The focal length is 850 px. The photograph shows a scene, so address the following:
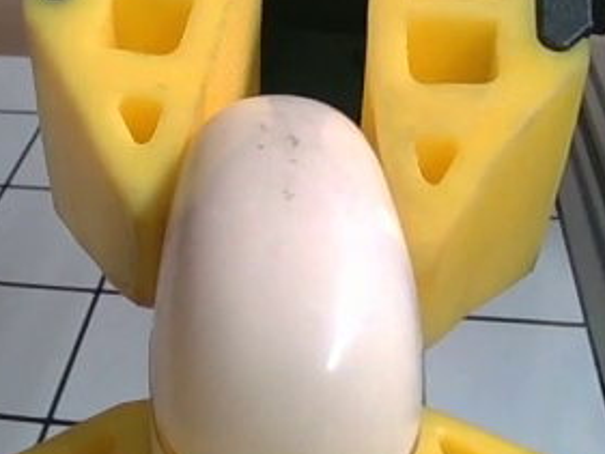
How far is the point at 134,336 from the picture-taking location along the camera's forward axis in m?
0.51

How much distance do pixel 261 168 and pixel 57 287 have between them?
19.60 inches

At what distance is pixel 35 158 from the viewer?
0.65 m

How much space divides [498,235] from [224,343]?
4.6 cm

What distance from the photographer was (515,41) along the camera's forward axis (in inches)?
3.86

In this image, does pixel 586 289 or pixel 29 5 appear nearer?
pixel 29 5

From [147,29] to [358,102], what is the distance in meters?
0.07

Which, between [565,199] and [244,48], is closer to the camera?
[244,48]

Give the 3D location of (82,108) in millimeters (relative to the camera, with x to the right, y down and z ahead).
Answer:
(-24, -13, 93)

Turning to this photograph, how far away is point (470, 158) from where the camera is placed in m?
0.09

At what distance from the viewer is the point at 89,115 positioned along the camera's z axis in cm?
9.2

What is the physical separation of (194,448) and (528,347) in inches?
18.54

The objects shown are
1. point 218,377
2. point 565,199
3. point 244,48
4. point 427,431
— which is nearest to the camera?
point 218,377

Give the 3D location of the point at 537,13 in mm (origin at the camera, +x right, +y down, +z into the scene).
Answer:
(28, -25, 100)

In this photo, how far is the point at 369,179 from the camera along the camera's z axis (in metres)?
0.07

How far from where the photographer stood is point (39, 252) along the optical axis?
1.862 ft

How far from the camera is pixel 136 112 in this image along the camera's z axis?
0.310 feet
